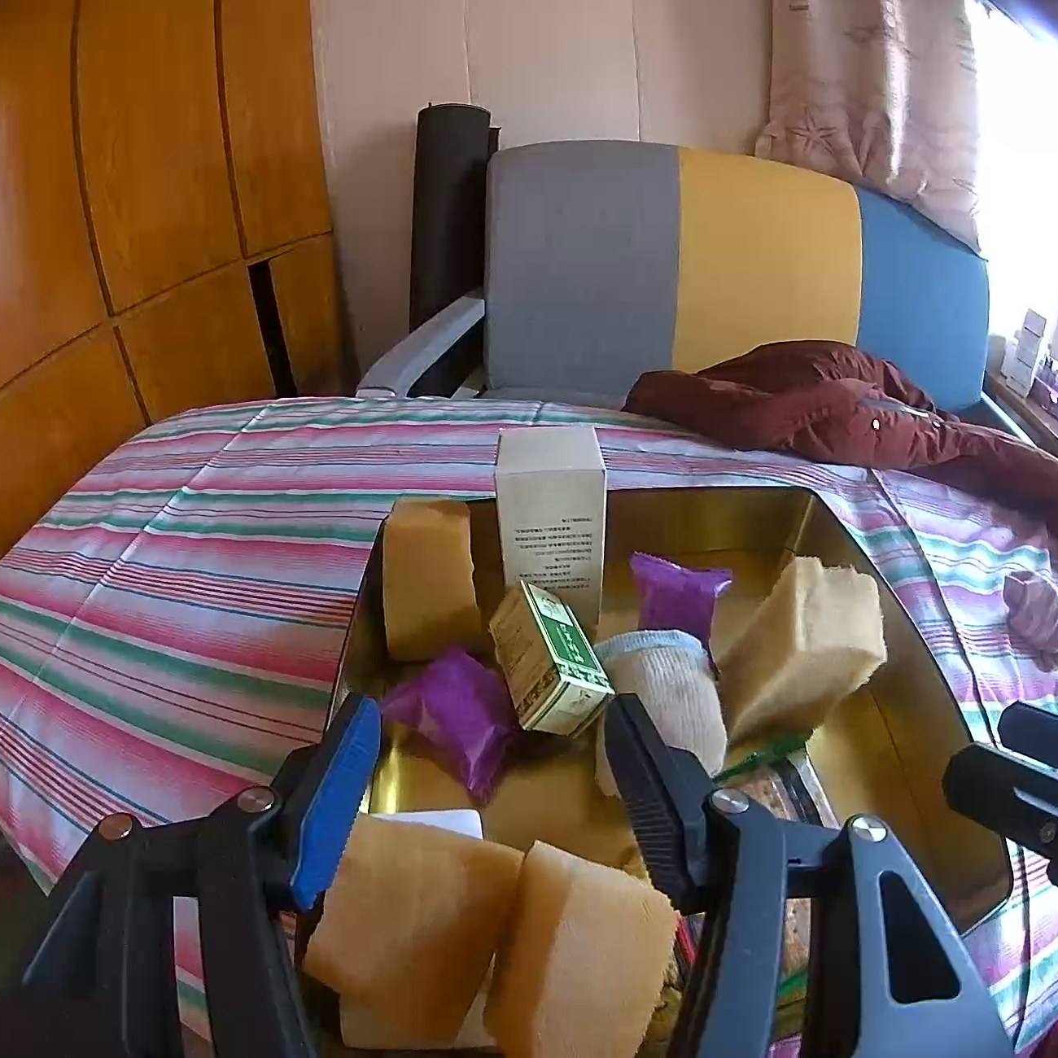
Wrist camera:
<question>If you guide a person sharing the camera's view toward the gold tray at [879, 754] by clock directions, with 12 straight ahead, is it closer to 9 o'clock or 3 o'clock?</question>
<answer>3 o'clock</answer>
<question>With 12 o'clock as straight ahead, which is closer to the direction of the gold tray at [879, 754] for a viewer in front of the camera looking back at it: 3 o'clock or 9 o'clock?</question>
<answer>9 o'clock</answer>
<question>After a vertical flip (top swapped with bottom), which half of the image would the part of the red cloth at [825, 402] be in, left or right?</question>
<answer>right</answer>
